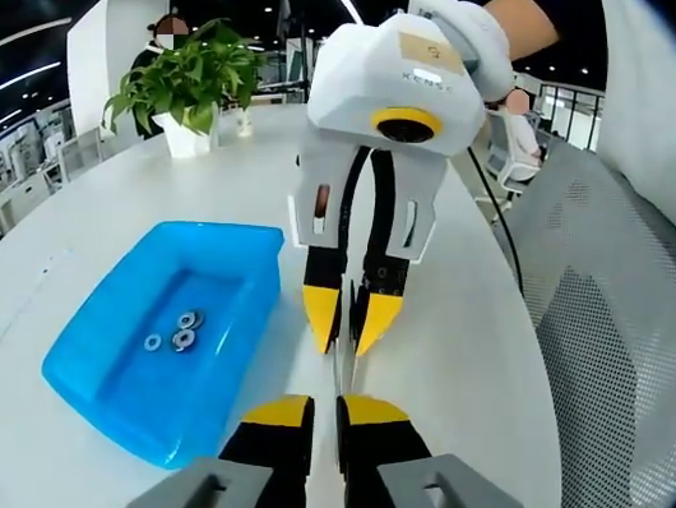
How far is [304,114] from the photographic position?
1077 mm

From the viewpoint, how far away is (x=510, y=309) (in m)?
0.205

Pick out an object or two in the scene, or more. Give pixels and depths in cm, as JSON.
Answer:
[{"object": "potted plant", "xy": [184, 88], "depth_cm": 41.7}, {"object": "blue container", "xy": [115, 389], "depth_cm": 12.1}]

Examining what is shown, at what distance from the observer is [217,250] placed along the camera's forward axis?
20.6 cm

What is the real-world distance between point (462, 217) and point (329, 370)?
27.5cm

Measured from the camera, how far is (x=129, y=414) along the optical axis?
0.360ft

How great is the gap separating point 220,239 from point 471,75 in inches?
7.83

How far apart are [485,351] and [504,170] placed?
2.024 metres

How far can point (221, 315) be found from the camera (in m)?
0.187

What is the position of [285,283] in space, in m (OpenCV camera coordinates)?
(-0.044, 0.025, 0.221)

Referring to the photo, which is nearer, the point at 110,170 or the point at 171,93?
the point at 171,93

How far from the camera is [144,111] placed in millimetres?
437

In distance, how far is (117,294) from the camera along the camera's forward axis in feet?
0.492

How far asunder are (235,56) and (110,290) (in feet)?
1.841

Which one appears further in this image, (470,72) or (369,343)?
(369,343)

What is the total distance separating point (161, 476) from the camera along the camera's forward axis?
0.283 feet

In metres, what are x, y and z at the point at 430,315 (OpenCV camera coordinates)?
(0.073, 0.047, 0.198)
